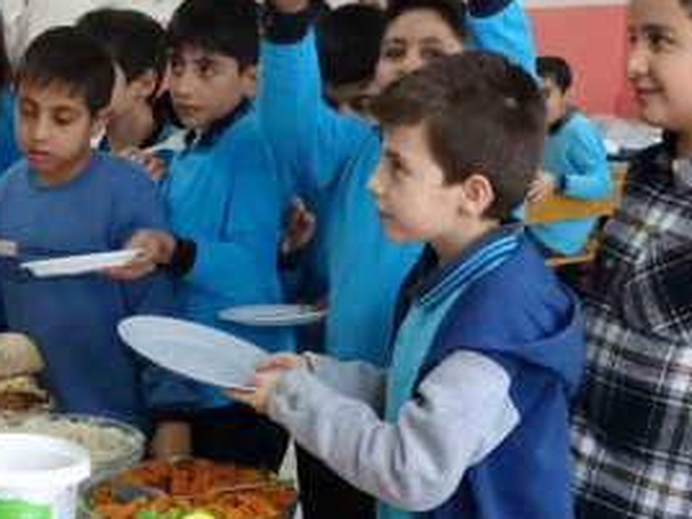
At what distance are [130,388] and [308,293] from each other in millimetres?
536

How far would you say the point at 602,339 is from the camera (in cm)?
202

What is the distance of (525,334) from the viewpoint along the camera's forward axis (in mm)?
1729

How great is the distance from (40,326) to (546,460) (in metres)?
1.06

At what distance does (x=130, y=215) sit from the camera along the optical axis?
254 cm

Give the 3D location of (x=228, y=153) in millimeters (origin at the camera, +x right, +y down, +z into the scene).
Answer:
(-221, -198, 2745)

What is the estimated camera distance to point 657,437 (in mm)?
1948

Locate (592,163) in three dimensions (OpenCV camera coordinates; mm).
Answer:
(744, -295, 4705)

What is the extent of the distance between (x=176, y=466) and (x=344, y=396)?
0.91 ft

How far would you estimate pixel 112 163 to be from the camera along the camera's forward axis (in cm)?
259

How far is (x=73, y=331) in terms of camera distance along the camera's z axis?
8.20 ft

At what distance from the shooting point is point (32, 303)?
2.53 meters

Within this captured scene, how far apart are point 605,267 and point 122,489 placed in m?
0.74

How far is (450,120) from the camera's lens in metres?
1.79

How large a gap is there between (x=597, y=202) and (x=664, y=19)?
2.80 m

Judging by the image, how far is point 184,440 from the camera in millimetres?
2460

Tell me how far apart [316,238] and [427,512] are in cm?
114

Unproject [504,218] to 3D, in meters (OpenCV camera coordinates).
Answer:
(0.19, -0.05, 1.87)
